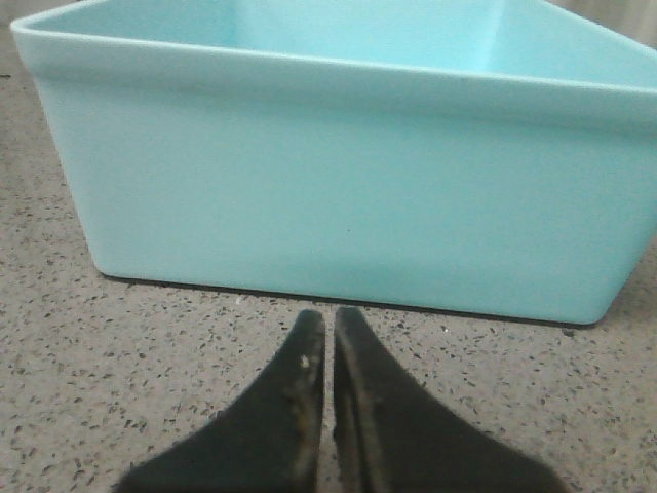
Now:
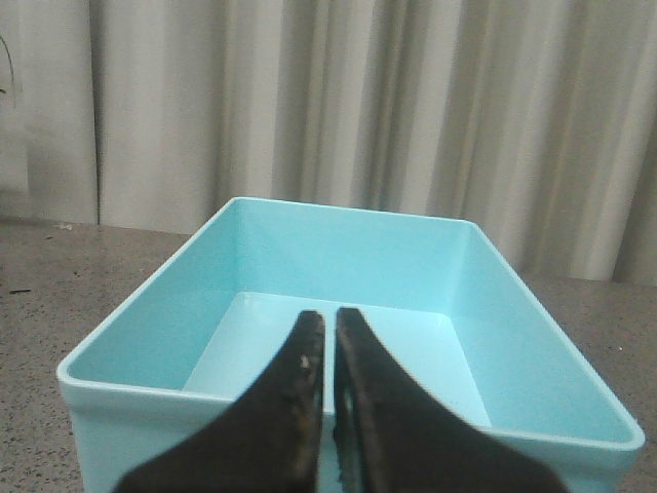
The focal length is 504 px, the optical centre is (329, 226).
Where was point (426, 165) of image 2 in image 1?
out of view
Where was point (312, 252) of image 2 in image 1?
[321, 27]
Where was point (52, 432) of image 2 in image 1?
[43, 183]
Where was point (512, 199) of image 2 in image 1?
out of view
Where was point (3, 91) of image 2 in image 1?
out of view
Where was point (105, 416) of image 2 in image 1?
[77, 82]
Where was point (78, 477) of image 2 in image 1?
[75, 216]
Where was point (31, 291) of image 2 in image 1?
[12, 75]
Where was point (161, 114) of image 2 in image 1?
out of view
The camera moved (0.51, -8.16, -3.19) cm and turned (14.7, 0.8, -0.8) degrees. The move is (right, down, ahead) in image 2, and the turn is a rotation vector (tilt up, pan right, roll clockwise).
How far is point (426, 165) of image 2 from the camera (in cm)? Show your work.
Match in image 1: out of view, so can't triangulate
Estimated depth: about 64.9 cm
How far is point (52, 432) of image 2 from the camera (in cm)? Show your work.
Match in image 1: (43, 183)
Lens distortion: small
With the camera's turn undone = (43, 183) rotated by (-14.7, -0.8, 0.8) degrees = (30, 309)
Parallax in y = 309 - 432 = -123 px
Pixels from centre = 309 - 226 = 83 px
Depth = (focal length * move down - pixels from centre * move ahead) / parallax = (504 * (-8.16) - 83 * (-3.19)) / (-123) = (-4112.64 - (-264.77)) / (-123) = -3847.87 / (-123) = 31.3 cm
